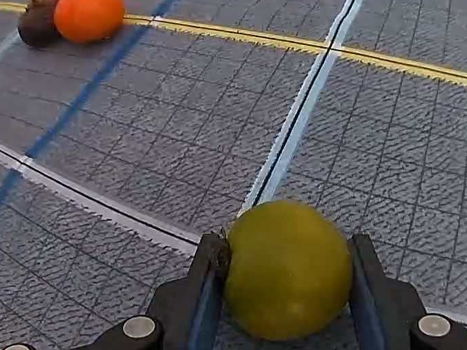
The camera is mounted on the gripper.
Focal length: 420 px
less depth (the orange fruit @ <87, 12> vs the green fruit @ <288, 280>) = the green fruit
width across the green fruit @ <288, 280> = 3.1 centimeters
